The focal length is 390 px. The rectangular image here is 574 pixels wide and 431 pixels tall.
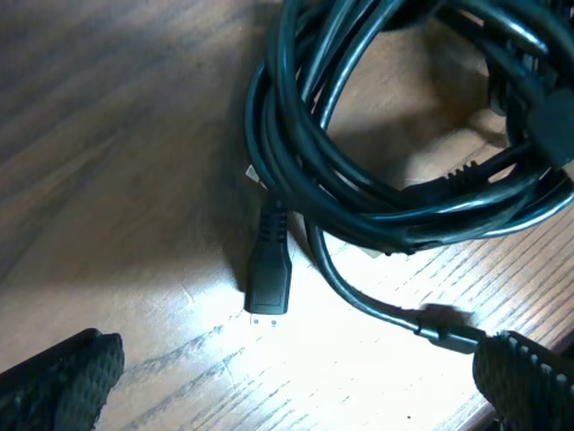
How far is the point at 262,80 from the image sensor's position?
0.402ft

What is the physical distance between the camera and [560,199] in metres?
0.109

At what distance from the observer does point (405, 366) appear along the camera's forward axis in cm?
16.9

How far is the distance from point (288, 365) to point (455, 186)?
3.68 inches

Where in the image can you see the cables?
[274, 132]

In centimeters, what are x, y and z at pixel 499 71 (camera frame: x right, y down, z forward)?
(6.3, -4.3, 11.3)

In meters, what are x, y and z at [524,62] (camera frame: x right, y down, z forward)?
(0.071, -0.046, 0.113)

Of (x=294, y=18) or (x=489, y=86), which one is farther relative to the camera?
(x=489, y=86)

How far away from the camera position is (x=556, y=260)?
0.585ft

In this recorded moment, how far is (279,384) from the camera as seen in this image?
15.6 cm

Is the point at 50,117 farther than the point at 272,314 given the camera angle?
No

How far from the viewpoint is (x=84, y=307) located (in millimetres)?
133

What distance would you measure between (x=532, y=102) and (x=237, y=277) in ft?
0.358

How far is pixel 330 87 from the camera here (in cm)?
11.2

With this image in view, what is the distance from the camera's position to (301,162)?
11.2cm

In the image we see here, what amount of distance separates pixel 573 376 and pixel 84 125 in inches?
5.55

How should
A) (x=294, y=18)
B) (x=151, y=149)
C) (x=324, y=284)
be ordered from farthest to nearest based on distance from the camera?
(x=324, y=284) → (x=151, y=149) → (x=294, y=18)

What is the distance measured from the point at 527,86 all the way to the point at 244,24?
3.50 inches
